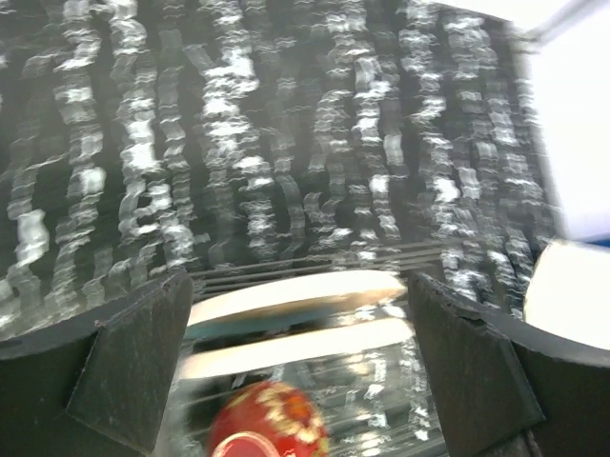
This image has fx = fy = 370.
Depth check: is the surface at [166, 169] in front of the surface at [130, 355] from the camera's point of view? Write 1 for yes and 0 for no.
0
Is it the surface at [136, 298] or the surface at [416, 426] that's farther from the camera?
the surface at [416, 426]
i need the depth for the surface at [109, 25]
17 in
Does the surface at [71, 424] appear deeper in the image than the surface at [98, 80]? Write 1 for yes and 0 for no.
0
